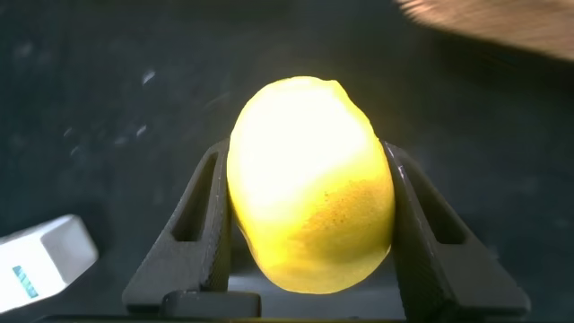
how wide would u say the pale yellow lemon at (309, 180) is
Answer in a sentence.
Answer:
The width of the pale yellow lemon at (309, 180) is 59 mm.
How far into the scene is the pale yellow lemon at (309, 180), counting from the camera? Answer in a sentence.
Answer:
In this image, the depth of the pale yellow lemon at (309, 180) is roughly 95 mm.
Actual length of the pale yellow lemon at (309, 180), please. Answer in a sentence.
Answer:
Measured end to end, the pale yellow lemon at (309, 180) is approximately 85 mm.
